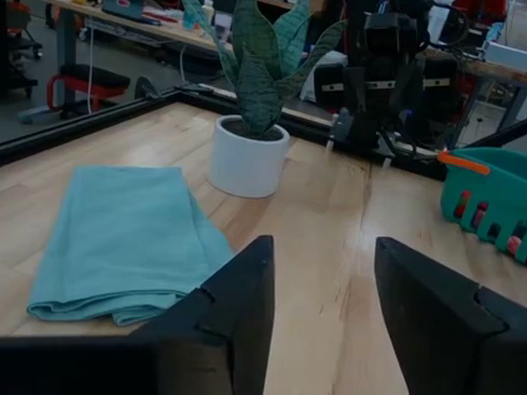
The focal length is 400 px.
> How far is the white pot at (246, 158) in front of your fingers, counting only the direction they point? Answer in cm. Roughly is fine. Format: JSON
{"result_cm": 36}
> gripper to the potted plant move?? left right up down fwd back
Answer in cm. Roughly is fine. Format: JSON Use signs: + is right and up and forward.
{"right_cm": -4, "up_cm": 3, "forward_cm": 35}
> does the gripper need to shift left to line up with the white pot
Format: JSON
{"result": true}
